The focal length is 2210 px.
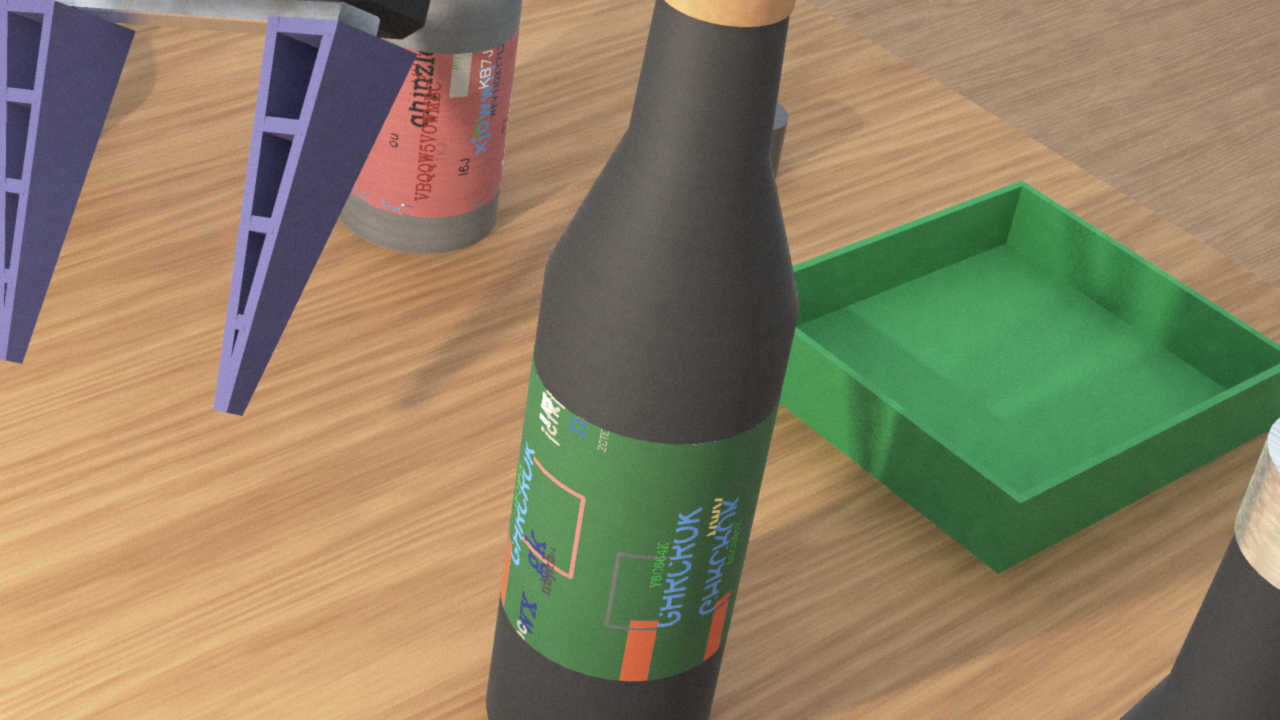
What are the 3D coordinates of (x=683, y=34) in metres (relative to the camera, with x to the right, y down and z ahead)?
(0.009, -0.068, 0.464)

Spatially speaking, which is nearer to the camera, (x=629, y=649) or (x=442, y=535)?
(x=629, y=649)

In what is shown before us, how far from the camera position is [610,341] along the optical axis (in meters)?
0.492

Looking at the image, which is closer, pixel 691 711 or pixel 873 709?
pixel 691 711

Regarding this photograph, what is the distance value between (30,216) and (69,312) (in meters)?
0.177

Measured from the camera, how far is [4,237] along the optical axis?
536 mm

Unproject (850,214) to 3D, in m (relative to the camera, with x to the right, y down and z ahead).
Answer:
(0.078, -0.054, 0.822)

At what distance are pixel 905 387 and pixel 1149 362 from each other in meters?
0.094

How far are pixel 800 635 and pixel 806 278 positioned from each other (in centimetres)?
15.3

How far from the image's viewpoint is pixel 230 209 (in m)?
0.766

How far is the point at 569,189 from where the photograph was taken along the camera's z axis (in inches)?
31.83

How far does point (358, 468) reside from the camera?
2.174 ft

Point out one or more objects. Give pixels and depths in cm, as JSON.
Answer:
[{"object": "tray", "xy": [1019, 370], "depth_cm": 74.9}]

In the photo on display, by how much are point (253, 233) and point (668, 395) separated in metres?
0.098

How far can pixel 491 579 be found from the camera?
631mm

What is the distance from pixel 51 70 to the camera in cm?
53.1

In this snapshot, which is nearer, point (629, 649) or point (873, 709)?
point (629, 649)

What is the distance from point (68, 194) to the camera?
1.773 ft
